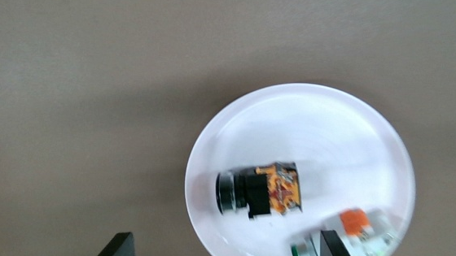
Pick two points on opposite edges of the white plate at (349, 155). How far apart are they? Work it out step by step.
True span: about 18.6 cm
Edge pixels: (205, 247), (387, 121)
Apparent span = sqrt((387 - 205)^2 + (247 - 121)^2) = 221 px
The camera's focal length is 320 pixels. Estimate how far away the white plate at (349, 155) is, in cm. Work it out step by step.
Depth = focal length * true span / apparent span = 320 * 18.6 / 221 = 26.9 cm
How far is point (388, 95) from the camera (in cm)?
25.2
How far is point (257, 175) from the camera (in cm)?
25.4
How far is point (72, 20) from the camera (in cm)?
26.1
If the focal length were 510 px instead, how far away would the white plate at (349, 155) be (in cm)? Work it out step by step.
Depth = focal length * true span / apparent span = 510 * 18.6 / 221 = 42.9 cm
